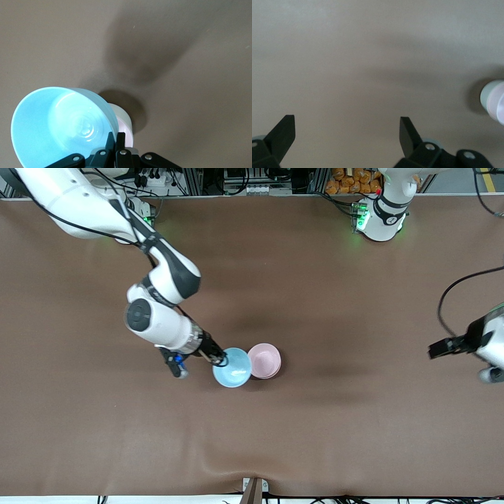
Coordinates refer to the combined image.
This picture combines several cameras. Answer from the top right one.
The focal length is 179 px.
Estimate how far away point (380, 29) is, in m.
0.49
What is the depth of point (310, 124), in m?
0.53
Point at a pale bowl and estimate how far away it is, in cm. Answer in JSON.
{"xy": [494, 101], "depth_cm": 47.5}
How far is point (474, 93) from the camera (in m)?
0.52
